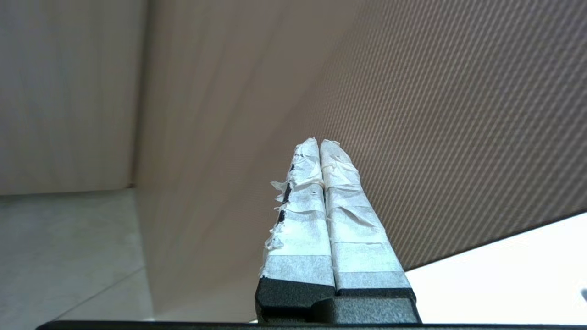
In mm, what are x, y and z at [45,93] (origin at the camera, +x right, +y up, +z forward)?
(-388, 116, 462)

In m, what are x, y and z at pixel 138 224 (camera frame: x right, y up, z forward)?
(-0.430, -0.156, 0.822)

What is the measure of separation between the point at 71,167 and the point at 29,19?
15.07 inches

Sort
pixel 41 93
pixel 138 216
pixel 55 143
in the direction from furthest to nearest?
1. pixel 138 216
2. pixel 55 143
3. pixel 41 93

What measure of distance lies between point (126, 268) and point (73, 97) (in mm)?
459

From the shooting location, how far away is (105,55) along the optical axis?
0.430 m

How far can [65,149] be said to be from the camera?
595mm

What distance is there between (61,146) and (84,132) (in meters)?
0.066

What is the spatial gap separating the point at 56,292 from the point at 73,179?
255 mm

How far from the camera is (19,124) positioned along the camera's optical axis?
50.4cm

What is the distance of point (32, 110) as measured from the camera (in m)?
0.483

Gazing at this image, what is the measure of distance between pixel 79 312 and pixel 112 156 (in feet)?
1.185

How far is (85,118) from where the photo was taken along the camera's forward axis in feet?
1.742

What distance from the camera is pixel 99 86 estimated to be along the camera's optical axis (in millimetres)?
482

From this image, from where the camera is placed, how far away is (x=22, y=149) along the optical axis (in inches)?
22.08

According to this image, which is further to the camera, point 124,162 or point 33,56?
point 124,162

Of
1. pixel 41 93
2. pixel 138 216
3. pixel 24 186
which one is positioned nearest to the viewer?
pixel 41 93

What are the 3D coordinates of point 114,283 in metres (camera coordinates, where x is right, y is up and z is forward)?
(-0.434, -0.281, 0.718)

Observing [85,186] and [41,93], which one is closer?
[41,93]

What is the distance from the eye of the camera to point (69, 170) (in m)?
0.660

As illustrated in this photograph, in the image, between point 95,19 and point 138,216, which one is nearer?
point 95,19

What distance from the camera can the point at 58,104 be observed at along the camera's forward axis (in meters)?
0.488

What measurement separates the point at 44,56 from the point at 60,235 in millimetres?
498
